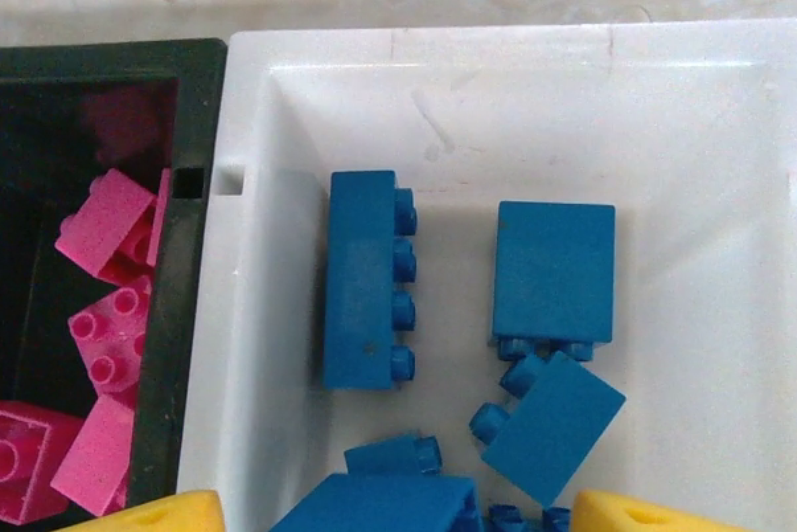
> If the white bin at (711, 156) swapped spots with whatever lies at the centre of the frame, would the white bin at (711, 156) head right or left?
left
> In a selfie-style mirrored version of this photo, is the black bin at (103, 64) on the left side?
no
